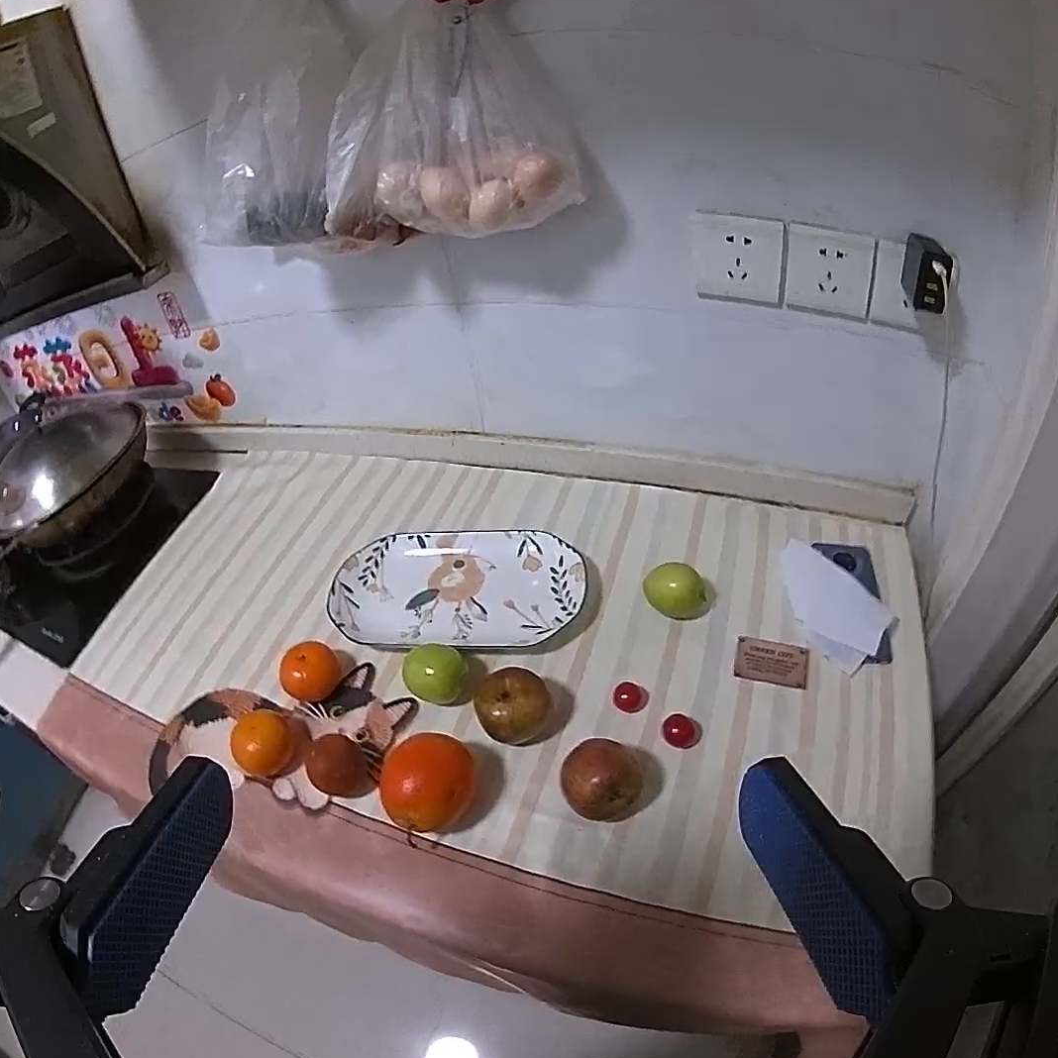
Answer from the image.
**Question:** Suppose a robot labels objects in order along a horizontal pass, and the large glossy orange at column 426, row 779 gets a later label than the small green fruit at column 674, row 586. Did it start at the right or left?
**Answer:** right

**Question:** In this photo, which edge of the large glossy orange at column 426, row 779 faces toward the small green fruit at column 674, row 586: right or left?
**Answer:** right

